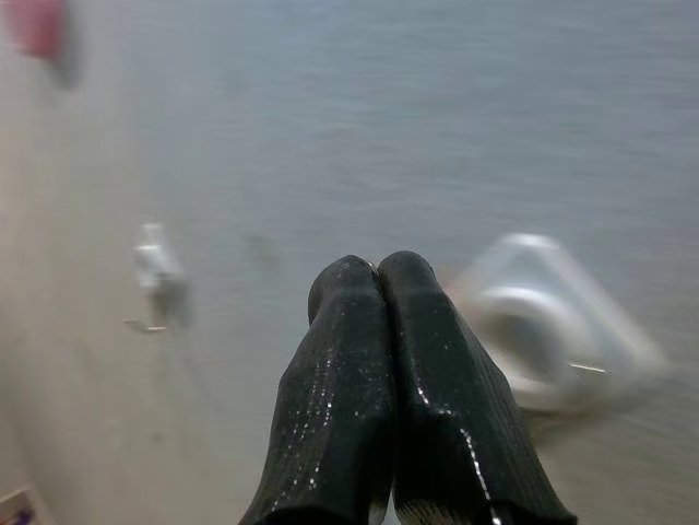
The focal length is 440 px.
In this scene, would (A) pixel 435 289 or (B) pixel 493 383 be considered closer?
(B) pixel 493 383

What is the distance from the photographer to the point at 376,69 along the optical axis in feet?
0.415

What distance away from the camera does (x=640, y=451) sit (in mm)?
101

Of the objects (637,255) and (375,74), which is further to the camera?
(375,74)

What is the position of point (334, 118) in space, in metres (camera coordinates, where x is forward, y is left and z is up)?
(0.142, 0.005, 0.046)

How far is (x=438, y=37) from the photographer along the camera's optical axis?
111 millimetres

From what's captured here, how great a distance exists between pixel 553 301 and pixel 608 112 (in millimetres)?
42

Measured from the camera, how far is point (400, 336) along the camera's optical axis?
6.8cm

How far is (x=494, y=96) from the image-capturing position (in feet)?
0.344

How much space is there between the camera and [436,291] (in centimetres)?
8.9

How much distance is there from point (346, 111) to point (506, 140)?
0.173ft

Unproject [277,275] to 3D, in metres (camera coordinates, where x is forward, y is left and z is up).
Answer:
(0.185, 0.030, -0.006)

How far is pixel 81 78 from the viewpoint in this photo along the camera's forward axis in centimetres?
27.5

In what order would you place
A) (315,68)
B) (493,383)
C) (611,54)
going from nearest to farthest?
(493,383)
(611,54)
(315,68)

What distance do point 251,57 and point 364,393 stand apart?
5.72 inches

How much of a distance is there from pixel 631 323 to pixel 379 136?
0.081m

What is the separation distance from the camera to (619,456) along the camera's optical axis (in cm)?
10.4

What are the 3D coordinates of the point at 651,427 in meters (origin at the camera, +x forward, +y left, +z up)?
(0.098, -0.067, -0.037)

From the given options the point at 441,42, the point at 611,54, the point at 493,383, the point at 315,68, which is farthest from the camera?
the point at 315,68

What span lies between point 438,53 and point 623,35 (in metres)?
0.042

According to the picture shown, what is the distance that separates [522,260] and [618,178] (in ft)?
0.088

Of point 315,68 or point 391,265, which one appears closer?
point 391,265

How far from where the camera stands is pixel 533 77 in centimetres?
9.7
